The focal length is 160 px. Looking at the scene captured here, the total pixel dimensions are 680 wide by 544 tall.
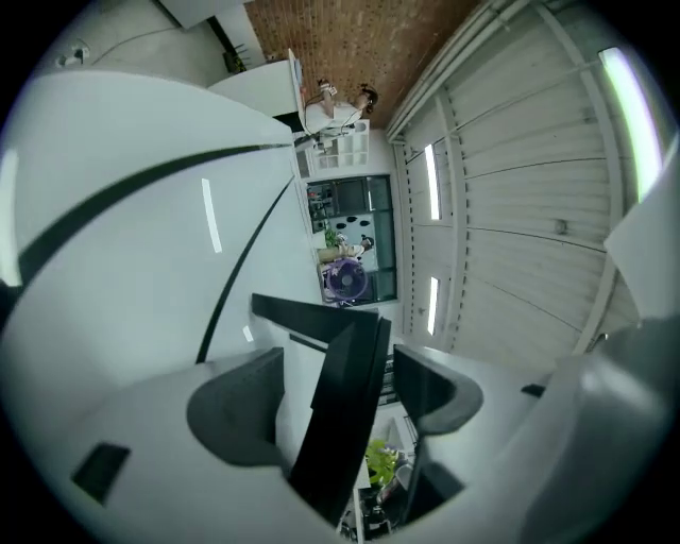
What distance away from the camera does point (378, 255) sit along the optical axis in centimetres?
441.2

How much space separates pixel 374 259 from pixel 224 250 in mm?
4463

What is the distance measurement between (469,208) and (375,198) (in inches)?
95.82

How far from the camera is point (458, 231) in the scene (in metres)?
2.024

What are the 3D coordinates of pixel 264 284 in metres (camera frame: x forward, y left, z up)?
(0.163, 0.082, -0.014)

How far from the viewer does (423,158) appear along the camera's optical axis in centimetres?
264.7

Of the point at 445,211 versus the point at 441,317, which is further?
the point at 441,317

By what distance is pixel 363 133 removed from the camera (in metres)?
2.572

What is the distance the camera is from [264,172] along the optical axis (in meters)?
0.182

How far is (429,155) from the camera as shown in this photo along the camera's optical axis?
6.424 ft

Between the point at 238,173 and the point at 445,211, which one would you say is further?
the point at 445,211

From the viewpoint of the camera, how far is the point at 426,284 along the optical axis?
11.404 ft

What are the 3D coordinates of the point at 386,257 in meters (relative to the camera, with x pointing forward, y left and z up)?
(4.444, -1.285, 0.376)

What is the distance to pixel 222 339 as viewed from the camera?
0.086 metres

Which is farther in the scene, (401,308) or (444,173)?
(401,308)

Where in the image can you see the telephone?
[345, 426]

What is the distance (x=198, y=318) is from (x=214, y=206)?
2.94 inches

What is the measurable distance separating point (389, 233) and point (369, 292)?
1.809 metres
